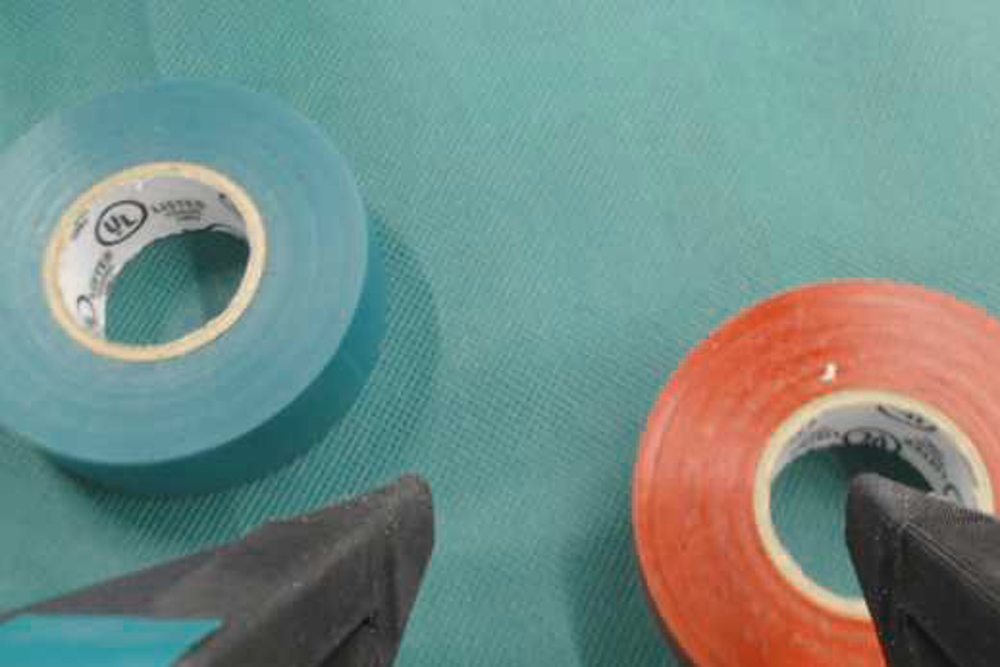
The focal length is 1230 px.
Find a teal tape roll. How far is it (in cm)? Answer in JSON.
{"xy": [199, 413], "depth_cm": 19.3}
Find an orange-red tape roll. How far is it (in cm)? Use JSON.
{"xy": [896, 367], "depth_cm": 19.3}
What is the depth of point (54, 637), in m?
0.086
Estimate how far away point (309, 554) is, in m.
0.115
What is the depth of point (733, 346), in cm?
19.5
